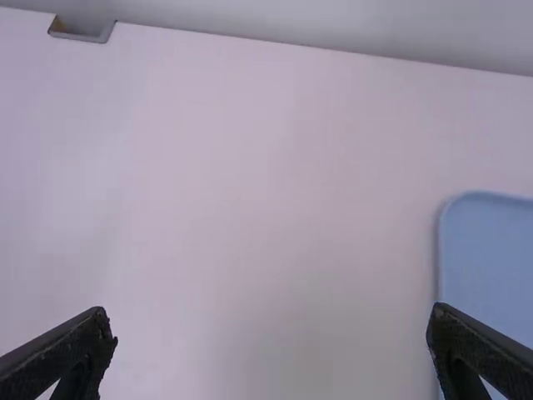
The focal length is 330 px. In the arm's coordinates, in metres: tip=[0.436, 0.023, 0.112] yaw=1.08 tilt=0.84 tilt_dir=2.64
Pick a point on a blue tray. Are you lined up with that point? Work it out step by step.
Blue tray: at (491, 259)
Going straight down, the gripper lands at: (268, 332)
Gap right in the image ≈ 0.170 m
Gap up in the image ≈ 0.050 m
Image right, in the arm's axes = (cos(yaw), sin(yaw)) = (cos(1.08), sin(1.08)) = (0.471, 0.882)
Image up, in the arm's axes = (-sin(yaw), cos(yaw)) = (-0.882, 0.471)
Move = gap right * image right + gap up * image up = 0.170 * (0.471, 0.882) + 0.050 * (-0.882, 0.471) = (0.036, 0.173) m
Target = tip + move = (0.436, 0.023) + (0.036, 0.173) = (0.472, 0.196) m
Distance to move = sqrt(0.036^2 + 0.173^2) = 0.177 m
Lined up (within 0.02 m)? 0.177 >= 0.02, so no
